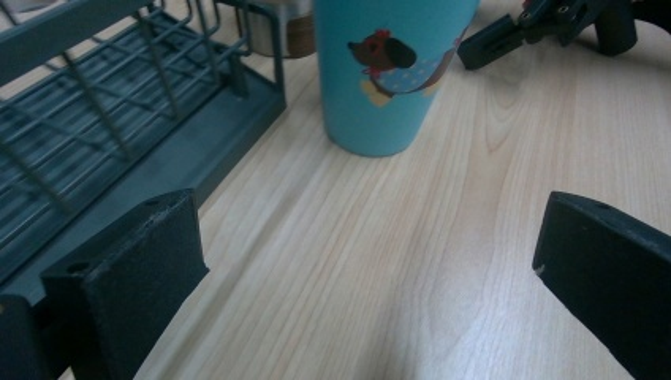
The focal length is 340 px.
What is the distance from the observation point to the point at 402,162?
20.1 centimetres

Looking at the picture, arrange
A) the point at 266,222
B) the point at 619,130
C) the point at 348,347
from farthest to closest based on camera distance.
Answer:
the point at 619,130 > the point at 266,222 > the point at 348,347

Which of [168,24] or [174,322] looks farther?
[168,24]

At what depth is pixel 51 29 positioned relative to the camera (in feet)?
0.34

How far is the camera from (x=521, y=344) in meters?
0.14

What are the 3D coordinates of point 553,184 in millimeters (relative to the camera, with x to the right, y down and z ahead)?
(125, -3, 196)

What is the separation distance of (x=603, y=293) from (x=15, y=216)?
0.627ft

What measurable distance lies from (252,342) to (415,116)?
0.429 feet

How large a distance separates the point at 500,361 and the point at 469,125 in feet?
0.46

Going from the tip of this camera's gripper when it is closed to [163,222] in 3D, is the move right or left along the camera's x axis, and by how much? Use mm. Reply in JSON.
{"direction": "left", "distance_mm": 45}

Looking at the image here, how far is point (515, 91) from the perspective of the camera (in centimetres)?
24.6

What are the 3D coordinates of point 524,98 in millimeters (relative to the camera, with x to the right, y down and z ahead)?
(133, -64, 240)

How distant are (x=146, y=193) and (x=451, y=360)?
0.15 m

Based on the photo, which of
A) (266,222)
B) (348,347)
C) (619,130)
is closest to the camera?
(348,347)

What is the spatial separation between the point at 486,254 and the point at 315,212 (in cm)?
8.7

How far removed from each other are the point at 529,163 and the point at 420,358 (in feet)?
0.44

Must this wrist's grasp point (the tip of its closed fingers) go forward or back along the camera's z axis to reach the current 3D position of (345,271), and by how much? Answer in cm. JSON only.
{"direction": "forward", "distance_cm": 4.5}

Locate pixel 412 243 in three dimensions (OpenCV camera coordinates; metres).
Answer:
(0.038, 0.026, 0.169)

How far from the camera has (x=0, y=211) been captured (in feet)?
0.43

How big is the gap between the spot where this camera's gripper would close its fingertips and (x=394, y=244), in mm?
61

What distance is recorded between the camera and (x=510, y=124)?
0.22 m

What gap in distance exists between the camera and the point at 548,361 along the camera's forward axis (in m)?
0.14

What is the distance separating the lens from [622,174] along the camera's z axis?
20.2cm

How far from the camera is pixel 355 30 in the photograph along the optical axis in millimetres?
137

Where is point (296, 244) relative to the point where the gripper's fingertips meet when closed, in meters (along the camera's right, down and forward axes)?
(-0.028, 0.019, 0.052)

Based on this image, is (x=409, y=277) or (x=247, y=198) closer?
(x=409, y=277)

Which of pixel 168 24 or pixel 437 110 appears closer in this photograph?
pixel 168 24
